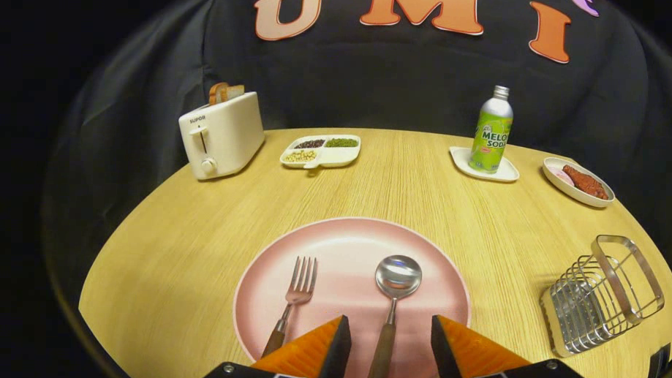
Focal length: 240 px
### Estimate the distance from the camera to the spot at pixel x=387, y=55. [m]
About 0.583 metres.

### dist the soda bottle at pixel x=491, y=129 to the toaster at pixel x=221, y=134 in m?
About 0.470 metres.

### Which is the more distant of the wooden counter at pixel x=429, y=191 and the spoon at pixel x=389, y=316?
The wooden counter.

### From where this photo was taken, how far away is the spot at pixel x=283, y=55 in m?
About 0.664 metres.

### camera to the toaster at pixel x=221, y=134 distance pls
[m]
About 0.393 metres.

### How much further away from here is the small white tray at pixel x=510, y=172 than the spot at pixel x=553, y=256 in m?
About 0.187 metres.

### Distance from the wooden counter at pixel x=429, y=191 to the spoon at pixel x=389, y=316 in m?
About 0.239 metres.

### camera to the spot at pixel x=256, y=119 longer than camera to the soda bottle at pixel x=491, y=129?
Yes.

